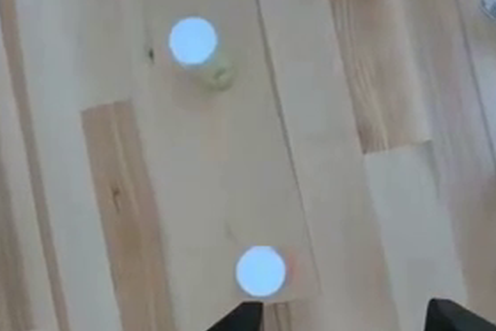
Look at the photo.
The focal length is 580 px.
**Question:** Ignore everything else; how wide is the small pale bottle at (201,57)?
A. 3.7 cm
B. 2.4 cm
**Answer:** B. 2.4 cm

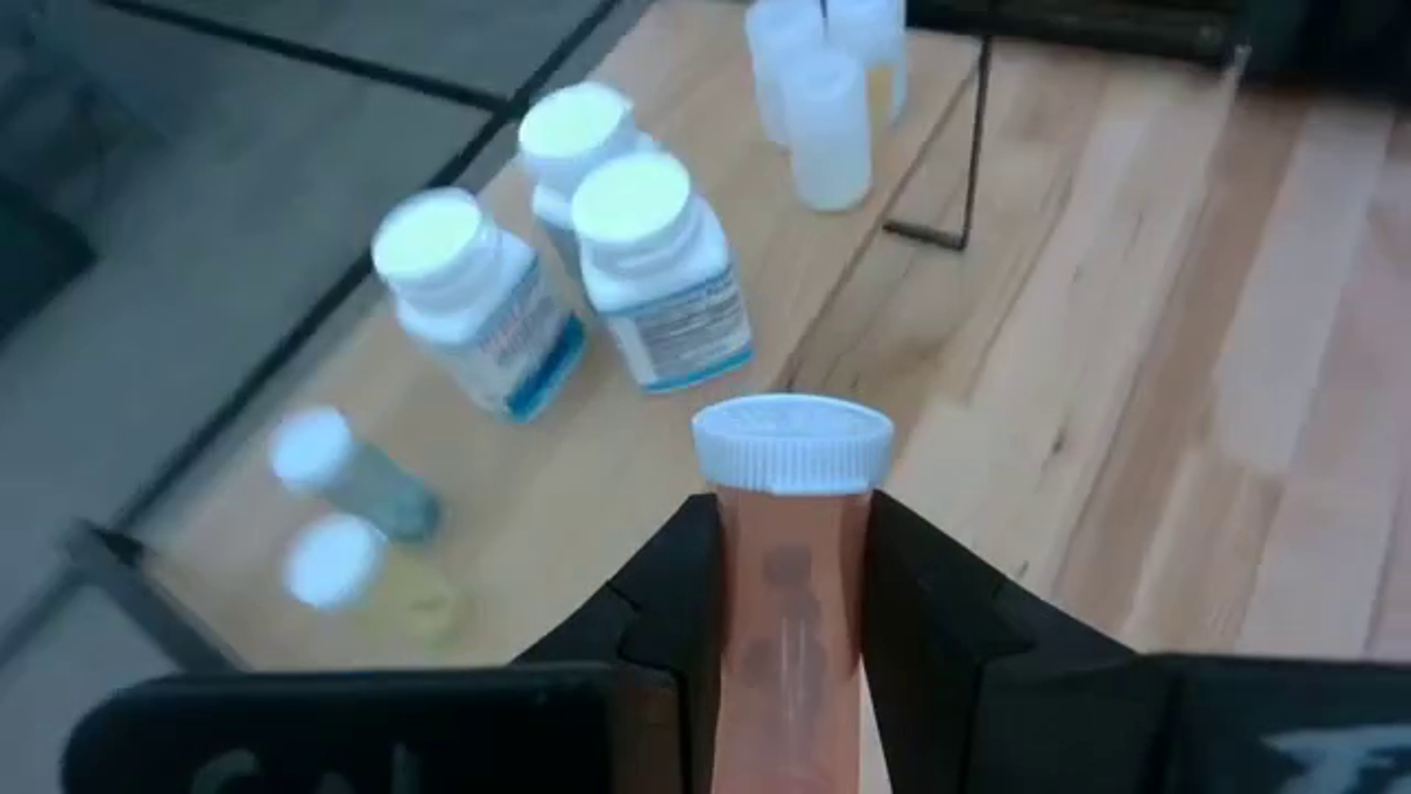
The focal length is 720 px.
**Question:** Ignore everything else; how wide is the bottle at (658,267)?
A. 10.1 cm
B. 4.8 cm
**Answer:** B. 4.8 cm

